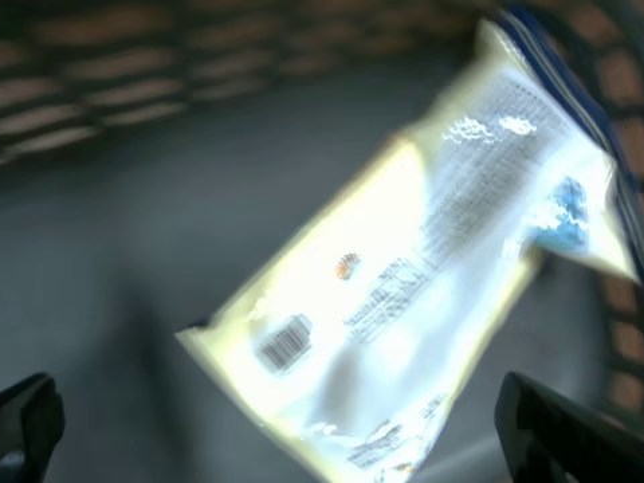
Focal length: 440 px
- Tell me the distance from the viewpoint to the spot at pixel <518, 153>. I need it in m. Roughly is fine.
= 0.22
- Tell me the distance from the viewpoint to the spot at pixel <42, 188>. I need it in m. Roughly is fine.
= 0.18
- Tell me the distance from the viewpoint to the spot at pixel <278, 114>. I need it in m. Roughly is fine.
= 0.21
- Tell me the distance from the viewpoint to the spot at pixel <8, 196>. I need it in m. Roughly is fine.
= 0.18
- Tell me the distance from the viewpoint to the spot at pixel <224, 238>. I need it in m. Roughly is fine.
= 0.21
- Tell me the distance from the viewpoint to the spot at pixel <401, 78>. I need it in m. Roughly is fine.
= 0.23
